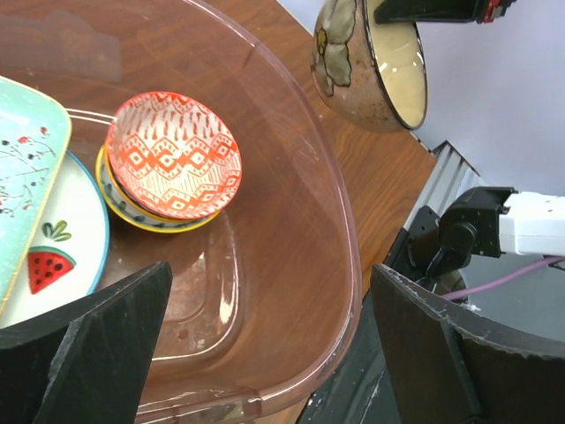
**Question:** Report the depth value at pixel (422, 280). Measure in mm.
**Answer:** Close to 481 mm.

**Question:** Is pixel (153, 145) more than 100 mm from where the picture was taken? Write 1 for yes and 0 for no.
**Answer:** 1

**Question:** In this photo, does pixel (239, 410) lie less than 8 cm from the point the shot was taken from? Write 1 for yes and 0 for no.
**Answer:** 0

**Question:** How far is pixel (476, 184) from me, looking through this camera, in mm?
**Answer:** The camera is 676 mm from pixel (476, 184).

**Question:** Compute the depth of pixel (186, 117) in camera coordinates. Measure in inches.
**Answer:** I'd estimate 13.0 in.

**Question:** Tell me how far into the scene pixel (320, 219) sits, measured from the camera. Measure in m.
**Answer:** 0.293 m or so.

